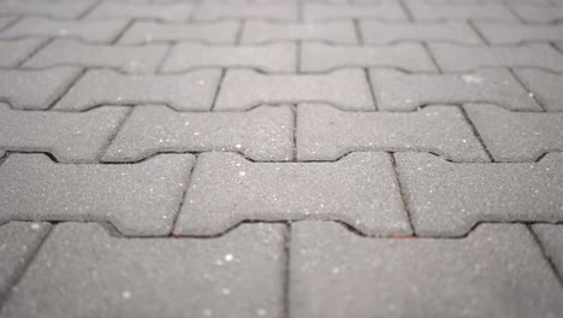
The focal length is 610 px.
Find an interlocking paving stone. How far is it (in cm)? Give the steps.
Pixel: (292, 194)
Edge pixels: (187, 194), (398, 194)
Size in pixels = 398 - 187 = 211 px
Actual size ≈ 19.8 cm
Depth = focal length * actual size / size in pixels = 610 * 19.8 / 211 = 57.2 cm
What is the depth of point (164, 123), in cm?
66.9
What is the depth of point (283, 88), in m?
0.740
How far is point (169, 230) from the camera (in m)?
0.532
